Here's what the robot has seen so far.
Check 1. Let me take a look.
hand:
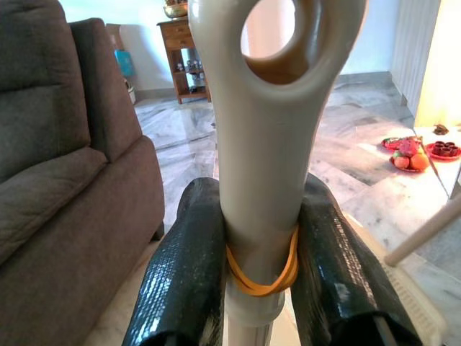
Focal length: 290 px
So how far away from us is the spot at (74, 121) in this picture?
Roughly 2.7 feet.
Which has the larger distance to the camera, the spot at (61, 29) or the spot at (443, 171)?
The spot at (443, 171).
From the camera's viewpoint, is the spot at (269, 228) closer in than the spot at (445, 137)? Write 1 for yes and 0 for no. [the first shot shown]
1
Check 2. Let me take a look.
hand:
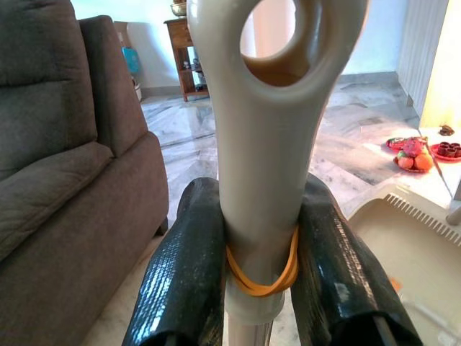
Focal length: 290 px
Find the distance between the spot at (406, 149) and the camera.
Roughly 4.6 feet.
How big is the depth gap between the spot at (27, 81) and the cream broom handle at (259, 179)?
Roughly 2.4 feet.
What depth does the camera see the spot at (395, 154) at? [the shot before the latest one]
Roughly 4.7 feet.
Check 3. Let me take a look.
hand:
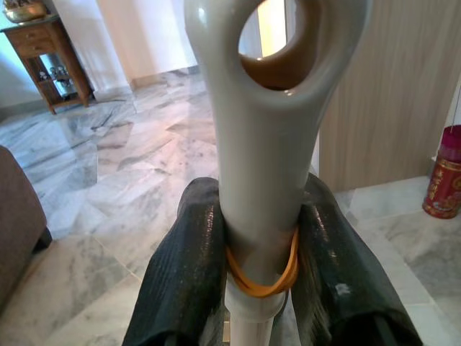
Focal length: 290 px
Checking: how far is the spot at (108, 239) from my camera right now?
Roughly 4.0 feet.
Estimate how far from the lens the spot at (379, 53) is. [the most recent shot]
Roughly 2.9 feet.
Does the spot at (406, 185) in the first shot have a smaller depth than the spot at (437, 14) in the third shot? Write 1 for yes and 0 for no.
0
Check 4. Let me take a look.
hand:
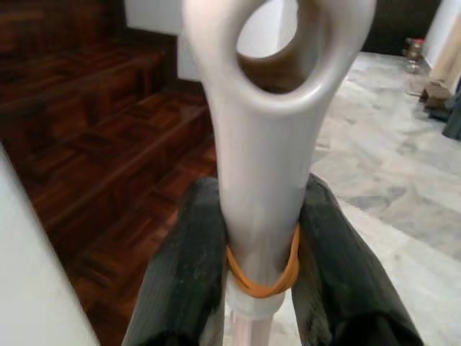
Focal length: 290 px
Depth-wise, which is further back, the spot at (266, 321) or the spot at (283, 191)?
The spot at (266, 321).
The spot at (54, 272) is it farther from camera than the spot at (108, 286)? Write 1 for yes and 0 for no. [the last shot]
0
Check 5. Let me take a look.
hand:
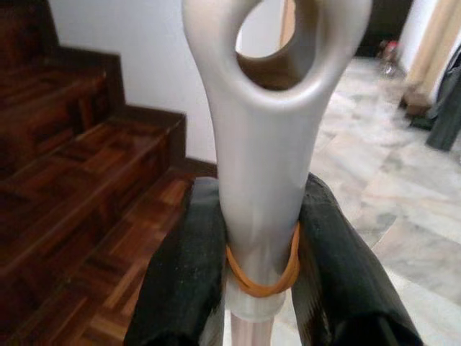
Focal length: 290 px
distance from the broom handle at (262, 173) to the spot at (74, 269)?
Roughly 2.9 feet.
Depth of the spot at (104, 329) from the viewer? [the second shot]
Roughly 3.1 feet.
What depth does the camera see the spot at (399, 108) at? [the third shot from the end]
Roughly 3.2 feet.
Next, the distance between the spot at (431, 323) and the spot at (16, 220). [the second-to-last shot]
Roughly 3.5 feet.
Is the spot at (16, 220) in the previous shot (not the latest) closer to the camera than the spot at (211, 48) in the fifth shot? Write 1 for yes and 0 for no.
0
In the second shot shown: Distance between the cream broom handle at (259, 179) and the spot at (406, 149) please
Roughly 5.2 feet.
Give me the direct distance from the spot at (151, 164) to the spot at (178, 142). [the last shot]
Roughly 0.4 feet.
